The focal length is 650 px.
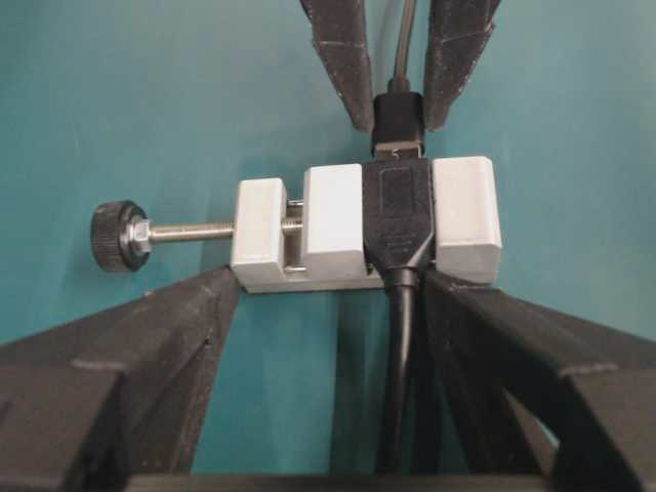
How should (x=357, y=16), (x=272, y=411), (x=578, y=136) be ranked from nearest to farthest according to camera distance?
(x=357, y=16) → (x=272, y=411) → (x=578, y=136)

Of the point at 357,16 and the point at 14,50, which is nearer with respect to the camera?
the point at 357,16

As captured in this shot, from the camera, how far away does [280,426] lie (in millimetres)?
151

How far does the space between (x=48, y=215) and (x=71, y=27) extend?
78 millimetres

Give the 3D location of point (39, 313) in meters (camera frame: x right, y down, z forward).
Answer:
(-0.075, 0.019, 0.175)

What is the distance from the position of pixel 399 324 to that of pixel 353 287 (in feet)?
0.05

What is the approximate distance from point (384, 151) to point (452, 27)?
40mm

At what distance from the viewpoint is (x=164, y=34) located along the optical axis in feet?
0.72

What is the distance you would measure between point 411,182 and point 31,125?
0.13m

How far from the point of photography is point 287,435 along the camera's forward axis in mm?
150

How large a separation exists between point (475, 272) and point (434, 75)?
4.8 cm

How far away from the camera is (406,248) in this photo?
15.4 centimetres

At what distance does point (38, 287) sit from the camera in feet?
0.59

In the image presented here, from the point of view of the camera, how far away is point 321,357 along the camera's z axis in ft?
0.52

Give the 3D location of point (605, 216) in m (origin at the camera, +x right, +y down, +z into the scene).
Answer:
(0.073, -0.007, 0.165)

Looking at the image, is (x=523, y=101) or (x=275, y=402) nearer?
(x=275, y=402)

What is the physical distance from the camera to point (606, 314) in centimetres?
15.3

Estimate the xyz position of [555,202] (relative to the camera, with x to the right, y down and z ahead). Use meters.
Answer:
(0.061, -0.011, 0.169)

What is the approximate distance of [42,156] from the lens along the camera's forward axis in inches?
7.92

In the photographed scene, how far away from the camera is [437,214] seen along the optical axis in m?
0.16

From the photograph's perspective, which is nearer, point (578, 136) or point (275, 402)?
point (275, 402)

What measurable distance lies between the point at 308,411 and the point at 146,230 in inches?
2.29

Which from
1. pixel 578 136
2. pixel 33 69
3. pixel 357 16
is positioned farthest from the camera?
pixel 33 69
